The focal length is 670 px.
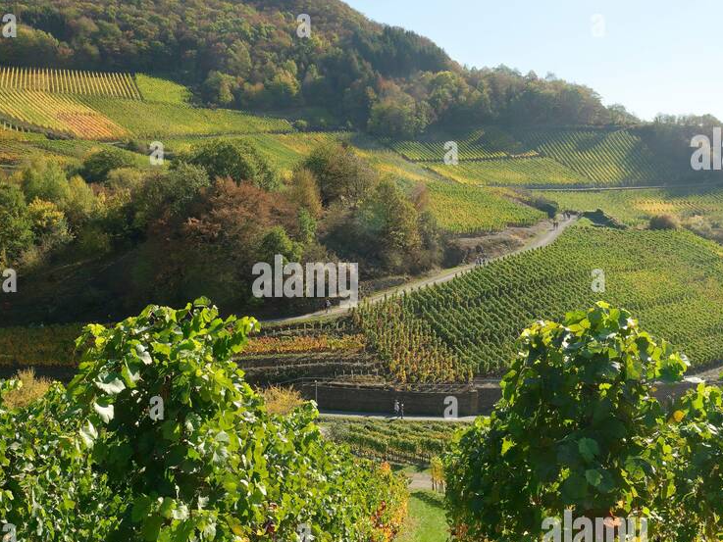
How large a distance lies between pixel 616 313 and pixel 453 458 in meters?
12.4

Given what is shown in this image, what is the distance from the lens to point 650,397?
5.44 metres

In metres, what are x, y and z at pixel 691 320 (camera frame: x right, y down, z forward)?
(21.07, 3.28, 45.31)

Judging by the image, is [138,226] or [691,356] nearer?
[691,356]

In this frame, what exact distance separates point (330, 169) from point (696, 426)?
46412 millimetres

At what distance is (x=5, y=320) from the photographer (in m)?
42.3

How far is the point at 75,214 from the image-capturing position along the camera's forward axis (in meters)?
49.2

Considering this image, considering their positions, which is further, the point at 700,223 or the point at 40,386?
the point at 700,223

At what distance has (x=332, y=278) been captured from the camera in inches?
1797

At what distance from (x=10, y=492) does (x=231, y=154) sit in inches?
1642

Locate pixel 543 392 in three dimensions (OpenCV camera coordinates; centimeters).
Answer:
(144, 98, 547)

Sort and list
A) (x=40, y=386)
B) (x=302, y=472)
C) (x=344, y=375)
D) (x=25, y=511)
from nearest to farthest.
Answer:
(x=25, y=511) < (x=302, y=472) < (x=40, y=386) < (x=344, y=375)

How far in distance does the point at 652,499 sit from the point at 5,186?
170 ft

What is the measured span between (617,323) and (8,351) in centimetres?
3997

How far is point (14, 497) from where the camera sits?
833cm

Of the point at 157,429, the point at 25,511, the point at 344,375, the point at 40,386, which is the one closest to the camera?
the point at 157,429

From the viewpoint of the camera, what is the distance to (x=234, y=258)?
41903mm

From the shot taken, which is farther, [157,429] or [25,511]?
[25,511]

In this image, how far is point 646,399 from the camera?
17.7ft

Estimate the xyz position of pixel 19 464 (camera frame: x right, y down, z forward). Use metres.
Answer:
(-4.72, 2.66, 8.76)

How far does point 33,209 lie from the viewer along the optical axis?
46.9m

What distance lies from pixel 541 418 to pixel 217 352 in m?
2.74

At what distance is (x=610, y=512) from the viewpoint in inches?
212
